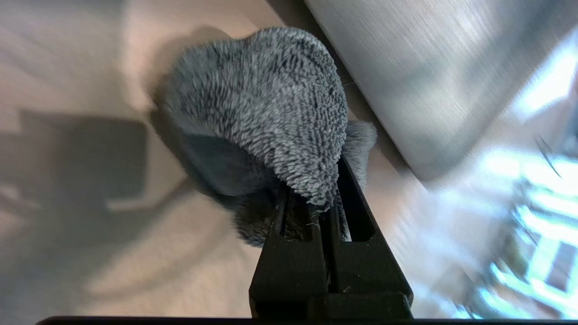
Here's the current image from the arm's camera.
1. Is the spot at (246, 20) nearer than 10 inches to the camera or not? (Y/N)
Y
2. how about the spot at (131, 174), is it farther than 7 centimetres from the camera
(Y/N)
Y
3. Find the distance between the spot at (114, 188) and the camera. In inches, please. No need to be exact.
The camera is 6 inches from the spot at (114, 188).
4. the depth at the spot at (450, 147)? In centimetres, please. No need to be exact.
About 28 centimetres from the camera.
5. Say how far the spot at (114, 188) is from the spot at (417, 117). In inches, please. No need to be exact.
I'd say 9 inches.
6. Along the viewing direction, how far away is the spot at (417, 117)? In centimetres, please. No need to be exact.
That's 26 centimetres.
